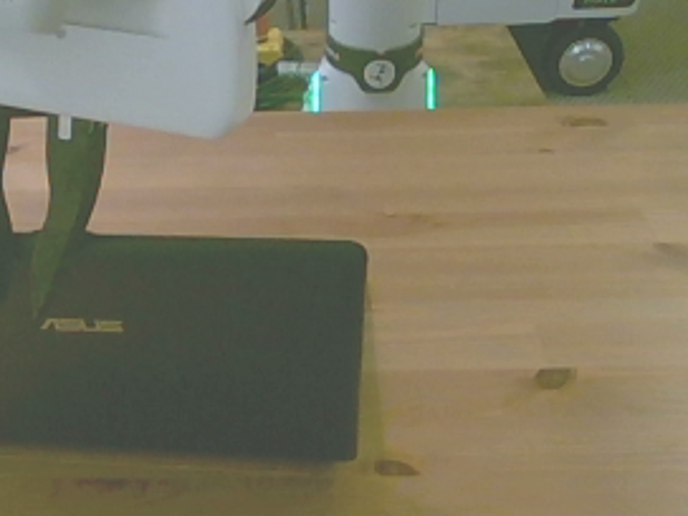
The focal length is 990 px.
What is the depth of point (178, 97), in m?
0.40
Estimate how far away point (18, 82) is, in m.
0.41
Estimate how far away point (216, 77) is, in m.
0.39
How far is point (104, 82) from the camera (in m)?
0.40
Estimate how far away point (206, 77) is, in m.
0.39
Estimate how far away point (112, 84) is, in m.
0.40
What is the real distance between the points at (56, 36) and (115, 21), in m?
0.03
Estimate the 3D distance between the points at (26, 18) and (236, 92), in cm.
9.3
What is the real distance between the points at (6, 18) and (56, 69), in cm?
3.0
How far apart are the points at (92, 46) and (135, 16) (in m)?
0.02
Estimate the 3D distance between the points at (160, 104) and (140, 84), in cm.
1.2
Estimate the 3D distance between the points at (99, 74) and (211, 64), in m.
0.05
